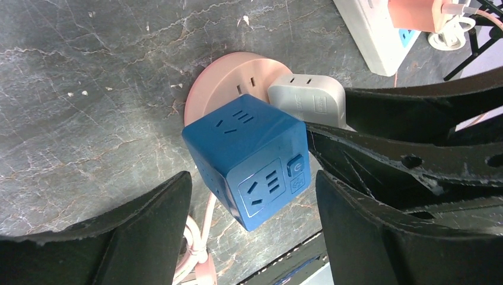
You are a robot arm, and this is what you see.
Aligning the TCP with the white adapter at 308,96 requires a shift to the right.
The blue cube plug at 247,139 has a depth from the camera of 6 inches.
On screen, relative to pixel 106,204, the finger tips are higher.
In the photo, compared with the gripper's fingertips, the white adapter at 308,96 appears higher.
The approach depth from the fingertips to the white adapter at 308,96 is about 2 inches.
